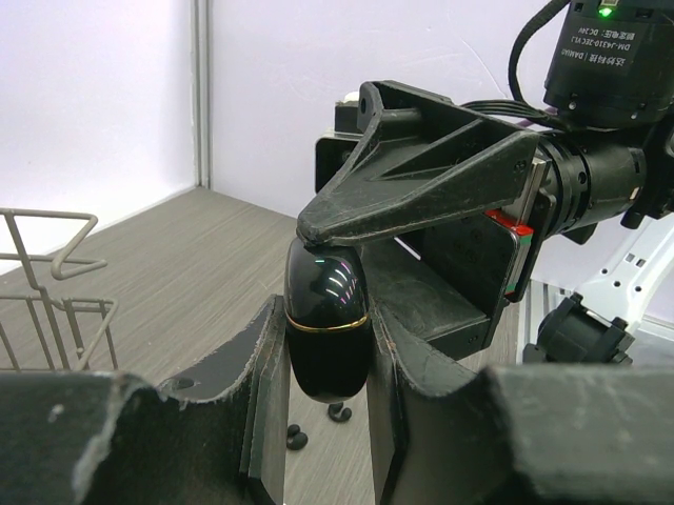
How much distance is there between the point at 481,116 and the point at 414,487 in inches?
5.00

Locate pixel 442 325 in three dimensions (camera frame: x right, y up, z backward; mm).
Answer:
(41, -27, -160)

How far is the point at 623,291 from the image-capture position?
0.415 m

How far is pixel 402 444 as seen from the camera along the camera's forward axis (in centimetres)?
6.1

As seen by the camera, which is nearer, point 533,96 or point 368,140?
point 368,140

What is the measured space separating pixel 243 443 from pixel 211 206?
0.838m

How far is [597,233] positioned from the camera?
69.8 cm

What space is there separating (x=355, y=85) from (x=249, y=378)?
74.5cm

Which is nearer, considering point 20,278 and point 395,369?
point 395,369

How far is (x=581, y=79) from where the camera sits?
0.187 m

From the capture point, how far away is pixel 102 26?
631 mm

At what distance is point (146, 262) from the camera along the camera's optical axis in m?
0.653

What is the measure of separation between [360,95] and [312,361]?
14.4 centimetres

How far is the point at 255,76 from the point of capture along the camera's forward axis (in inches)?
32.12

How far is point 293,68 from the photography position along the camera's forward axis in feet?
2.550

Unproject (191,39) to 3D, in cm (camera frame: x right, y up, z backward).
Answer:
(-28.9, 42.4, -80.6)

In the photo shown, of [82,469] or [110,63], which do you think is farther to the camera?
[110,63]

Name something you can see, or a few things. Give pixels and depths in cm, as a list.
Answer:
- charging case [326, 317]: 10.3 cm
